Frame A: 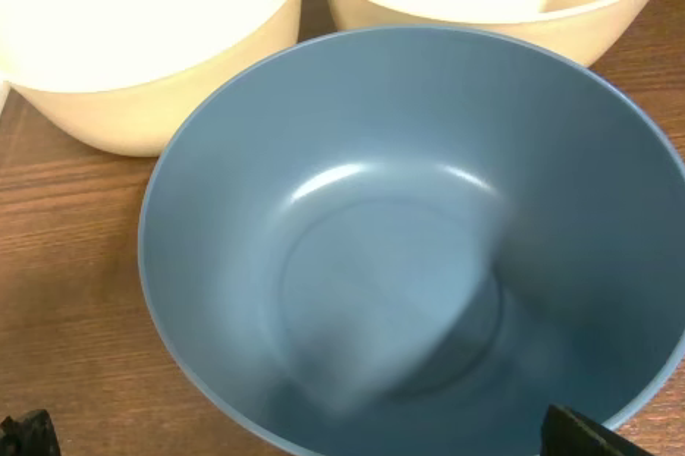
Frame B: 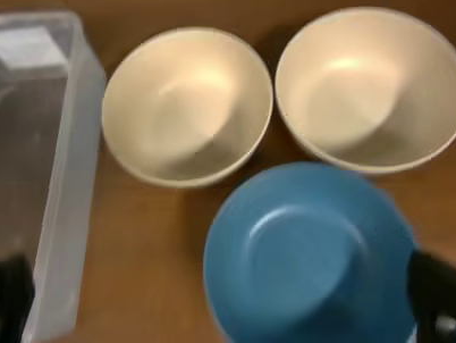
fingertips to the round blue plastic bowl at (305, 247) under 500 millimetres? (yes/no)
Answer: yes
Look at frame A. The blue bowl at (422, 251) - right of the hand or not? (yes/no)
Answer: yes
